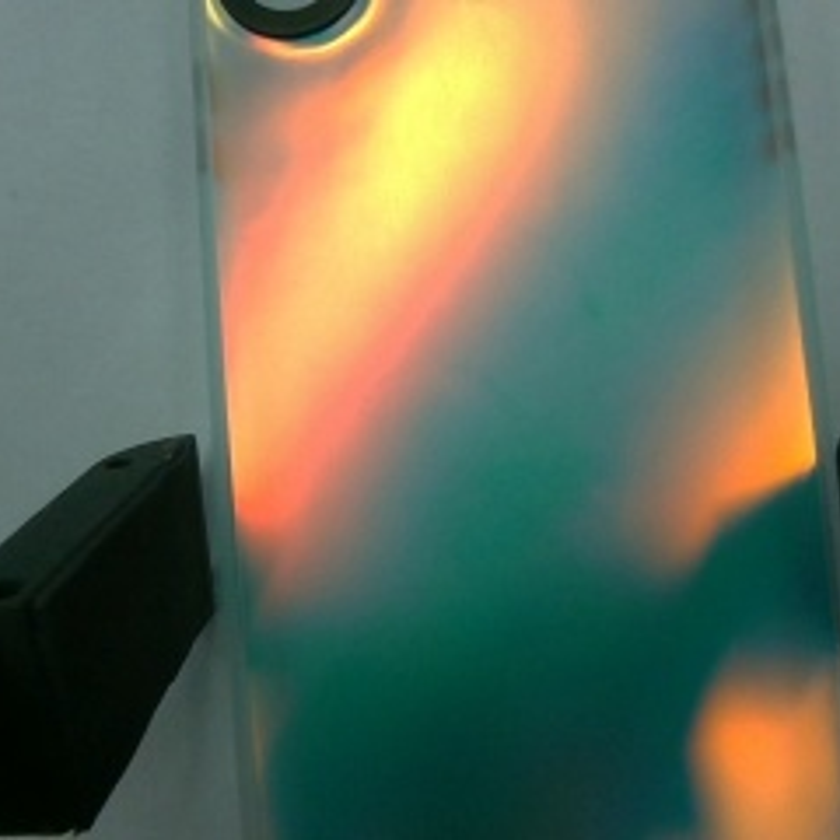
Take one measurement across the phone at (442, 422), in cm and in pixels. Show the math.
Actual size ≈ 6.8 cm
Endpoints: (224, 431), (815, 409)
Size in the image = √((815 - 224)² + (431 - 409)²) = 591 px
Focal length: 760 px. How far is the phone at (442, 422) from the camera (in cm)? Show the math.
Distance from the camera = focal length · actual size / size in the image = 760 · 6.8 / 591 = 8.7 cm
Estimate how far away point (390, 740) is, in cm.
8.4
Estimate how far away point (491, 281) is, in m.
0.087
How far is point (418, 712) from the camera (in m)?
0.084
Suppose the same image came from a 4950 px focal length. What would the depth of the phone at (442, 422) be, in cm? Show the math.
Distance from the camera = focal length · actual size / size in the image = 4950 · 6.8 / 591 = 57.0 cm
